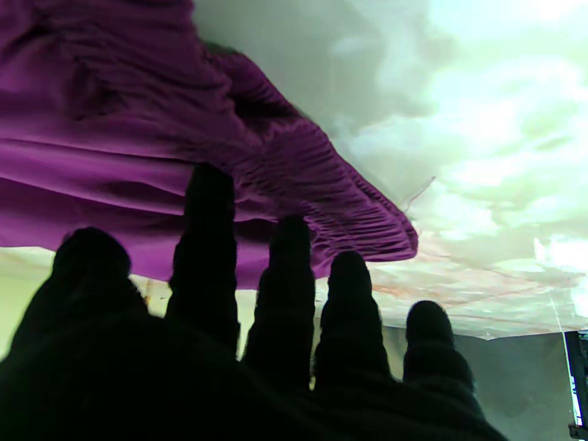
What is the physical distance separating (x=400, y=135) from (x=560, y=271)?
209mm

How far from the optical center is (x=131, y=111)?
95mm

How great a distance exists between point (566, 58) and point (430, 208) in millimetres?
85

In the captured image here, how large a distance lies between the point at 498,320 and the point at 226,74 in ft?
1.677

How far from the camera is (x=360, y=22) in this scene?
7.9 centimetres

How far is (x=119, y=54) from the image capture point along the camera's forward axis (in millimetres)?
80

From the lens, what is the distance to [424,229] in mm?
187

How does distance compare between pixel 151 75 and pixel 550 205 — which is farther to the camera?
pixel 550 205

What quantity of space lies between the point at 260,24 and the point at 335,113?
0.037 m

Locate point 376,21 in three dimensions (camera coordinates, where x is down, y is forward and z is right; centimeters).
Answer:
(-4.6, 7.9, 1.9)

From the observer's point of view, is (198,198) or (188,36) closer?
(188,36)

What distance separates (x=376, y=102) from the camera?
4.02 inches

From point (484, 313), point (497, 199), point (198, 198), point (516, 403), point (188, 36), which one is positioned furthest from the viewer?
point (516, 403)

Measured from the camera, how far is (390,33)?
81 mm

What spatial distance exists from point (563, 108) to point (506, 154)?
2.4cm

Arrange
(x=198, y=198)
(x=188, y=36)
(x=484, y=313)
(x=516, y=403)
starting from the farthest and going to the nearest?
1. (x=516, y=403)
2. (x=484, y=313)
3. (x=198, y=198)
4. (x=188, y=36)

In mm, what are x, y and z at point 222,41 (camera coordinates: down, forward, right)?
(-45, 83, -18)

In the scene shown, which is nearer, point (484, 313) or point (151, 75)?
point (151, 75)

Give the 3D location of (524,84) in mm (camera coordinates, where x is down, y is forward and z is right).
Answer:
(-37, 94, 62)

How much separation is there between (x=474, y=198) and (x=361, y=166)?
5.9 centimetres

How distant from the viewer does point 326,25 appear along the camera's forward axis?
0.262 ft

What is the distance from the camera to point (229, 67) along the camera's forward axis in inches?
3.37

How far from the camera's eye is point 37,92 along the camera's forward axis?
0.089m
